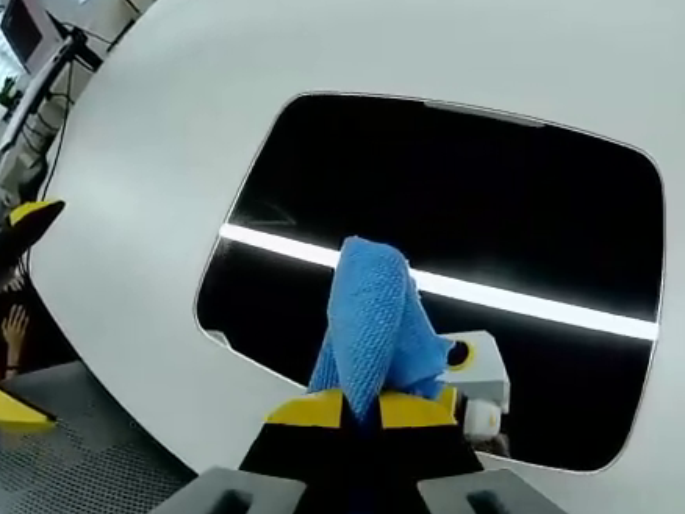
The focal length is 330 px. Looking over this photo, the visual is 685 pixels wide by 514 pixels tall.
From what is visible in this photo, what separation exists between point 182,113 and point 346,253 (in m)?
0.238

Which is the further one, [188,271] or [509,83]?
[188,271]

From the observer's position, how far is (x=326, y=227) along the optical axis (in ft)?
0.527

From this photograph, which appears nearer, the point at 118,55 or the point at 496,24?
the point at 496,24

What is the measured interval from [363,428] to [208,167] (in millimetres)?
198

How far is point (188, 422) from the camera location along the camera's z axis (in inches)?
6.27

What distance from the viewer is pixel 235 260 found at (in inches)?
6.84

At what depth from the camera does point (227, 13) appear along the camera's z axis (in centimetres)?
31.3

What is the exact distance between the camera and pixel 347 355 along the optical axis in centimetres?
10.1

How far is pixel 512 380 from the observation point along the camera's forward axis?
112 millimetres

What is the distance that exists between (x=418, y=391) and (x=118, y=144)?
375 millimetres

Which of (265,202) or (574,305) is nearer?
(574,305)

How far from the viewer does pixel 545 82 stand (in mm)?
149

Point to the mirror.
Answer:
(482, 202)

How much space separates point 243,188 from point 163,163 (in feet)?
0.359

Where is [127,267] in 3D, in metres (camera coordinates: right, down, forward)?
(-0.166, 0.010, 0.216)

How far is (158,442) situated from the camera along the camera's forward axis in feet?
0.532

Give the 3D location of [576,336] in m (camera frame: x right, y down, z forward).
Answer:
(0.095, 0.033, 0.106)

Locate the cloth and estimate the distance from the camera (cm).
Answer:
[371, 325], 10.4 cm
